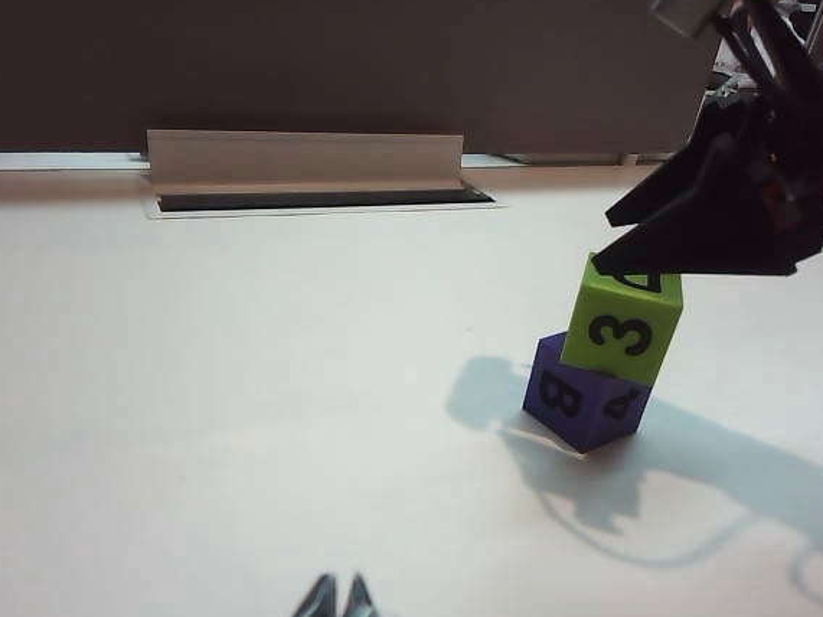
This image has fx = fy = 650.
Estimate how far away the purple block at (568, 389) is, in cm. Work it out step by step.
True span ~ 7.1 cm
Endpoints: (533, 367), (633, 430)
Span in pixels = sqrt((633 - 533)**2 + (430 - 367)**2) = 118 px
Distance = focal length * true span / span in pixels = 650 * 7.1 / 118 = 39.1 cm
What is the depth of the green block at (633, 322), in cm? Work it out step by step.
True span ~ 4.9 cm
Endpoints: (576, 306), (671, 333)
Span in pixels = sqrt((671 - 576)**2 + (333 - 306)**2) = 99 px
Distance = focal length * true span / span in pixels = 650 * 4.9 / 99 = 32.2 cm
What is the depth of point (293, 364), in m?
0.426
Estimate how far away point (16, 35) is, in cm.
61.1
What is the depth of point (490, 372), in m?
0.441
